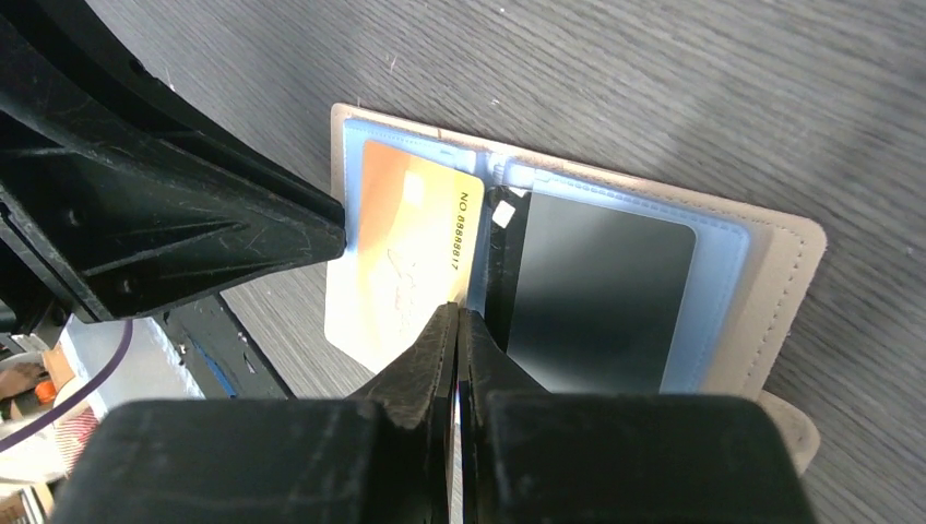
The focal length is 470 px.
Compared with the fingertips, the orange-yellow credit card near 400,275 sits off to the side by 2.1 cm left.
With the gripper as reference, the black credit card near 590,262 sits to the right.
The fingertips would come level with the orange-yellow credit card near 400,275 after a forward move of 2.4 cm.
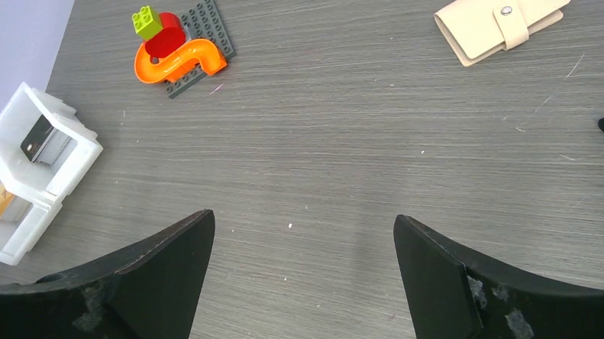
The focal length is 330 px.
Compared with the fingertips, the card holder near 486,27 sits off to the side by 19.3 cm right.
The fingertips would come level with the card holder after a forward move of 26.9 cm.
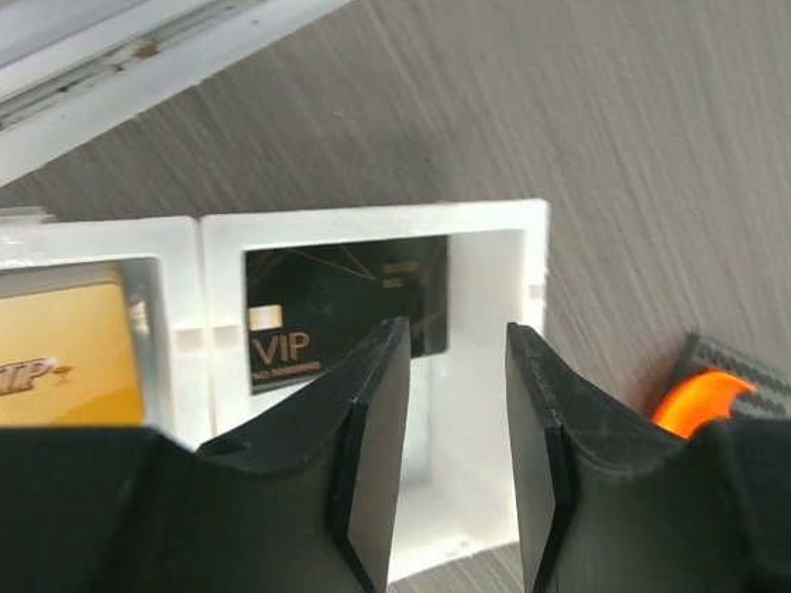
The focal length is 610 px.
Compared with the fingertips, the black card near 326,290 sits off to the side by 5.0 cm left.
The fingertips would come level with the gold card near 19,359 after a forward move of 1.6 cm.
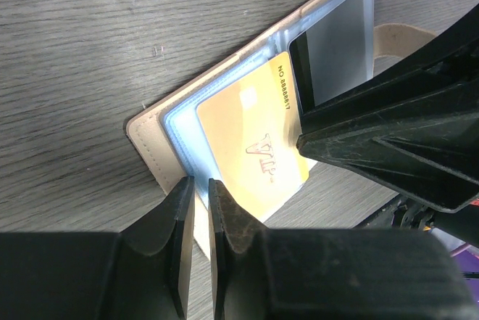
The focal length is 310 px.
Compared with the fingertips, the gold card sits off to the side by 2.5 cm right.
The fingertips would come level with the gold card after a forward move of 2.7 cm.
